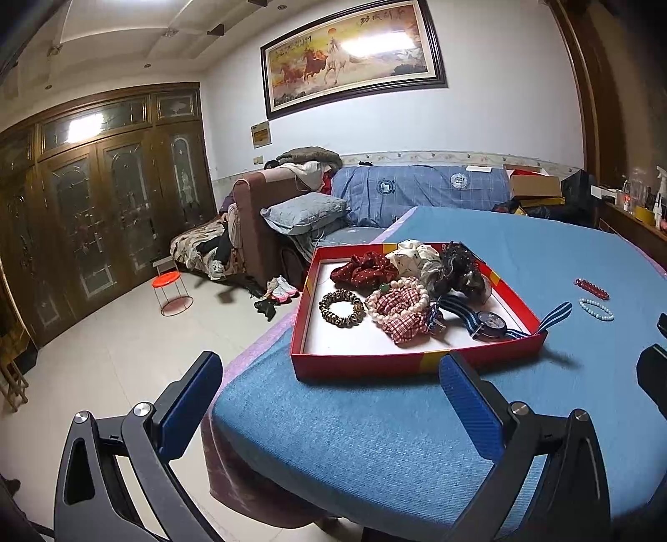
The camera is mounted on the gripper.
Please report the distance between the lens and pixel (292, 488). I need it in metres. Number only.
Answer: 0.162
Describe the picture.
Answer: An open gripper faces a table with a blue cover, where a shallow red box holds scrunchies, bracelets and a watch, in a living room with a sofa, a framed horse picture and dark wooden doors.
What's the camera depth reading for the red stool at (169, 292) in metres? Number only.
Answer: 2.224
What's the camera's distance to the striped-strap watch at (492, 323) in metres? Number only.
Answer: 0.230
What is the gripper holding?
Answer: The gripper isn't holding anything; its jaws are open and empty.
